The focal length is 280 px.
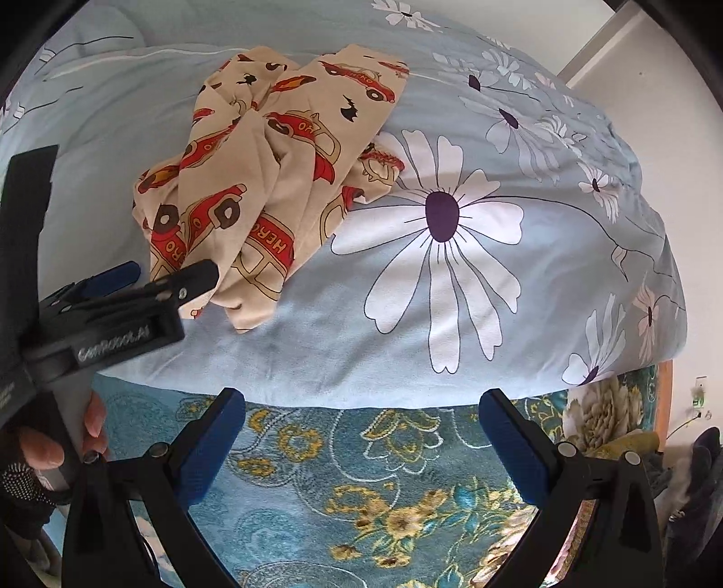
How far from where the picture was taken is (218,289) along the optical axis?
17.4 cm

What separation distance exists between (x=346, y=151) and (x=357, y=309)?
139 mm

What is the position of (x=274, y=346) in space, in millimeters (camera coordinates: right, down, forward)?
(-64, 26, 197)

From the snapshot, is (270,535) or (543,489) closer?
(543,489)

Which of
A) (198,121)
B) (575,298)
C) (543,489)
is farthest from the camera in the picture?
(575,298)

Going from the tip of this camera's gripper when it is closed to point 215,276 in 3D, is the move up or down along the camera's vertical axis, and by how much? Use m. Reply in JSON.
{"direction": "up", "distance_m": 0.058}

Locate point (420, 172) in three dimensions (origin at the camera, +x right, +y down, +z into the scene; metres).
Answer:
(0.056, -0.131, 0.236)

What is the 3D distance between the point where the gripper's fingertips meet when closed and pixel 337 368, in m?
0.078

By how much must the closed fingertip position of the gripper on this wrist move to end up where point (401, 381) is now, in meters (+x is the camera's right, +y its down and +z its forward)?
(0.030, 0.019, 0.083)

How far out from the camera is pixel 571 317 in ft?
0.793

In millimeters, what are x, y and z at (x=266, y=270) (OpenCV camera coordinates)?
(-65, -27, 182)

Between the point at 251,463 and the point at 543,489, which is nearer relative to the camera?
the point at 543,489

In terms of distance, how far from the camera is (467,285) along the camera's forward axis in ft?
0.737

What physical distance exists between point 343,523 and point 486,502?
16.5cm

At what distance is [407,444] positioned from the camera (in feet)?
0.787

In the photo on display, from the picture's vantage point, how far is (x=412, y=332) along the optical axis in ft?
0.700

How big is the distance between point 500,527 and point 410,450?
0.624ft

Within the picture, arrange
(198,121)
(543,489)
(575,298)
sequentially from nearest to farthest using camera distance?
(543,489)
(198,121)
(575,298)

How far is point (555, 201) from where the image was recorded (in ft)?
0.899

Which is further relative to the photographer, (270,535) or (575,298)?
(575,298)

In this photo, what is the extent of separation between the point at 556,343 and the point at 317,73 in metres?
0.387

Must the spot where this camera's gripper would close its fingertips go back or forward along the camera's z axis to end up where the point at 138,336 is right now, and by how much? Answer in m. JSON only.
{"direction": "back", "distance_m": 0.025}

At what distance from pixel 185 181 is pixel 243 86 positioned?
158 mm

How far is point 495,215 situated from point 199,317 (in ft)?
0.917

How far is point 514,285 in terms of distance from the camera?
233 mm

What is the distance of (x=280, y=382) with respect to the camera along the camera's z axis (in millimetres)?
200

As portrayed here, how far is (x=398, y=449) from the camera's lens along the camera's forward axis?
23.8 cm
